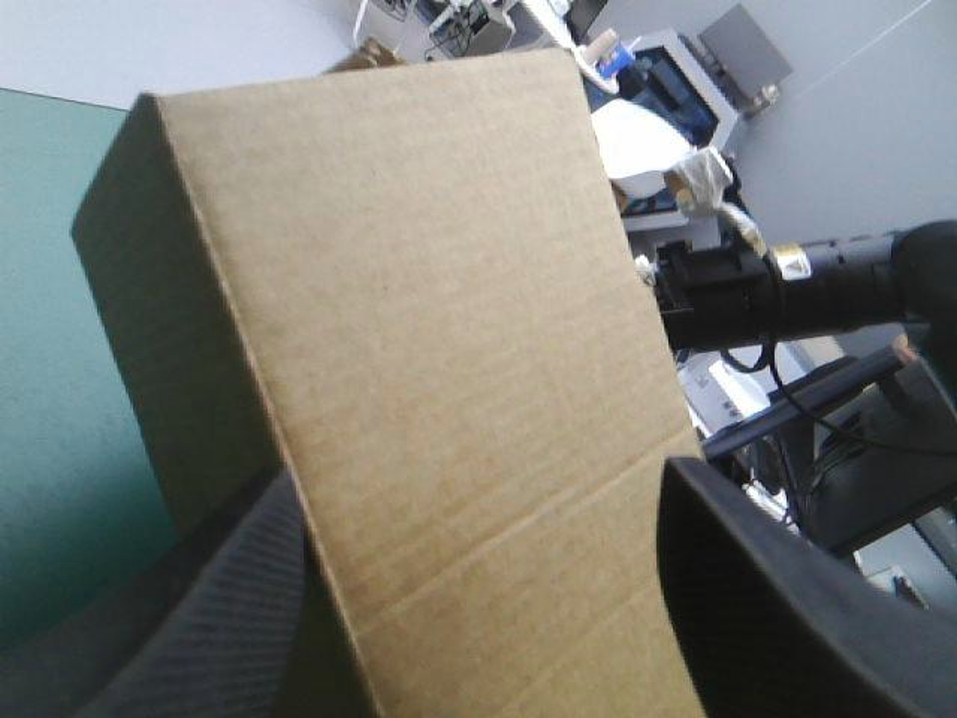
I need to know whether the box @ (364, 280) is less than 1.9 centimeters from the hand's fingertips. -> no
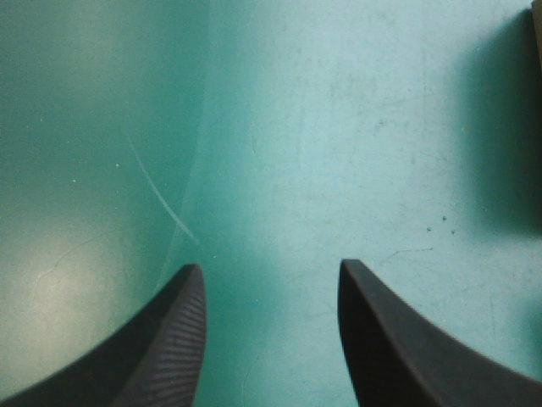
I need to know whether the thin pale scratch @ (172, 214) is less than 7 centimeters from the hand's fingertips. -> no
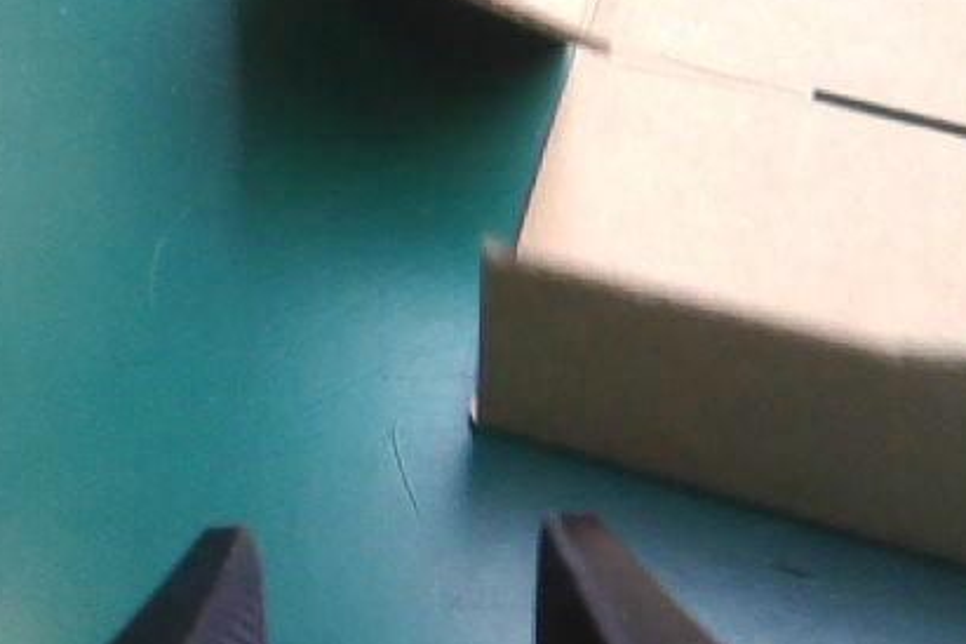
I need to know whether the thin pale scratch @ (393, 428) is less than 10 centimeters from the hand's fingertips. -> no
